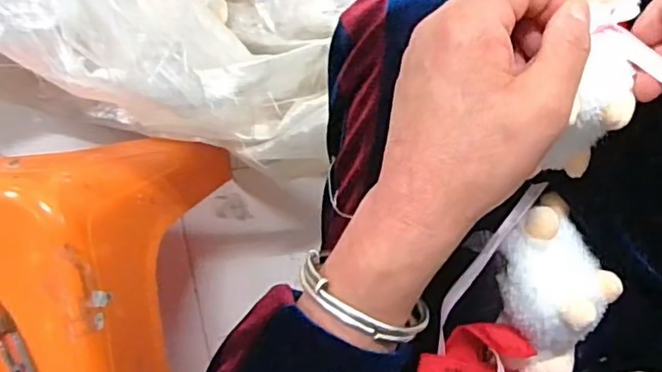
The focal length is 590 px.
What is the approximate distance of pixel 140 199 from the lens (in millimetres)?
625

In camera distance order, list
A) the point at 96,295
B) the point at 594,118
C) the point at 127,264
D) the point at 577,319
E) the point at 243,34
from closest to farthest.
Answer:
the point at 594,118
the point at 577,319
the point at 96,295
the point at 127,264
the point at 243,34

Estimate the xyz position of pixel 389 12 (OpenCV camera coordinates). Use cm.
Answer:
(3.3, -9.7, 33.2)

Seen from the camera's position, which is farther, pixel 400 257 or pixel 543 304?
pixel 543 304

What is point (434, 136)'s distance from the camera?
0.25 metres

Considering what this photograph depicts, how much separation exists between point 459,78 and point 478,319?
0.19 m

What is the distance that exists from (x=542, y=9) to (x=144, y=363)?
506 millimetres

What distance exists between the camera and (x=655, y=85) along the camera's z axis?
26.6cm

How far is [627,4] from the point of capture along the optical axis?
27.4cm

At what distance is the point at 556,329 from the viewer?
1.101 ft

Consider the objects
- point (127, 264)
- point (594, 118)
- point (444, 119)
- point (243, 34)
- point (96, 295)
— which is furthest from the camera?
point (243, 34)

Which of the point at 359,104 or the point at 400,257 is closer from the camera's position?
the point at 400,257

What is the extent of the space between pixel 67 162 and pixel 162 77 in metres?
0.16

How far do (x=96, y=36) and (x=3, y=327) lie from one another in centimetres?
27.5

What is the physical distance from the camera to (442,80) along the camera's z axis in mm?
245

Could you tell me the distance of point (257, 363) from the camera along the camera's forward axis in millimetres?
294

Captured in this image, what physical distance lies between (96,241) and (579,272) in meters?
0.42

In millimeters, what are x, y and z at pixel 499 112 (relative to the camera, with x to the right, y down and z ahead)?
(70, -30, 240)

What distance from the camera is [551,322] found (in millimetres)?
332

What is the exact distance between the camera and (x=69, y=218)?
539mm

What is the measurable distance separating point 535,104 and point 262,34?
61.2 centimetres

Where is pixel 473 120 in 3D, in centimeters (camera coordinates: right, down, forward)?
(5.9, -2.7, 23.9)

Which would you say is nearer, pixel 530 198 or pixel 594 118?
pixel 594 118
